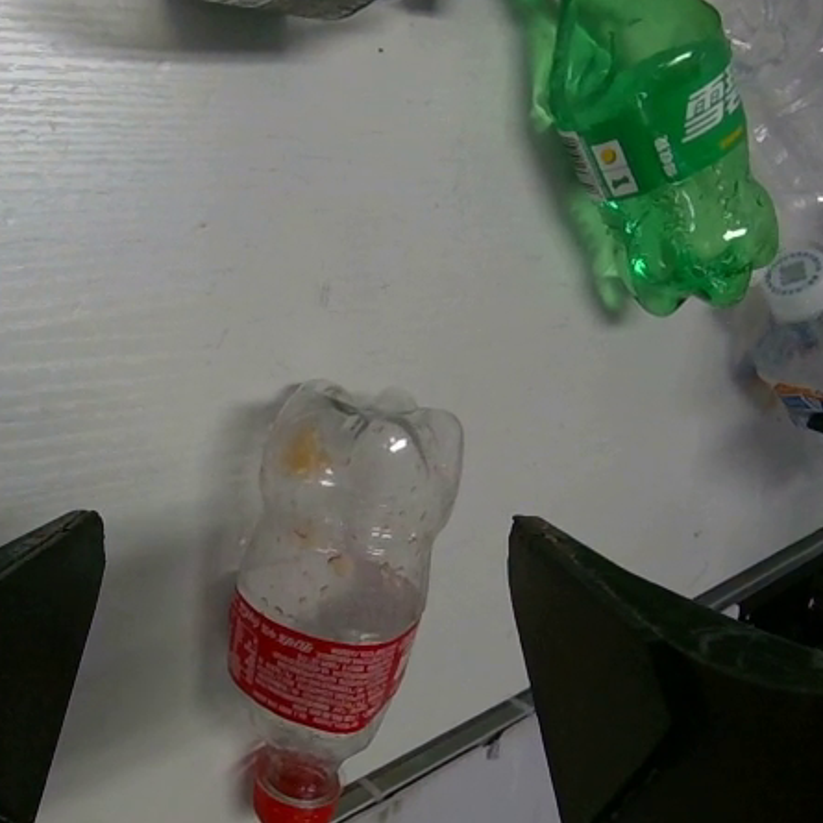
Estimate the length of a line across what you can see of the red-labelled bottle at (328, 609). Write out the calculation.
Real size: about 5.6 cm
Edges: (239, 584), (413, 634)
Size in pixels = sqrt((413 - 239)^2 + (634 - 584)^2) = 181 px
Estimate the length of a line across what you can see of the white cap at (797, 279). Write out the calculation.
Real size: about 3.5 cm
Edges: (784, 253), (815, 314)
Size in pixels = sqrt((815 - 784)^2 + (314 - 253)^2) = 68 px
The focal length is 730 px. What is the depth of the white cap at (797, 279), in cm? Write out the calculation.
Depth = focal length * real size / size in pixels = 730 * 3.5 / 68 = 37.6 cm
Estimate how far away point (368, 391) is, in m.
0.27
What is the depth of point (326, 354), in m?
0.25
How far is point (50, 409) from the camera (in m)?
0.20
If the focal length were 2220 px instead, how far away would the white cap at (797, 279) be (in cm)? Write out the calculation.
Depth = focal length * real size / size in pixels = 2220 * 3.5 / 68 = 114.3 cm
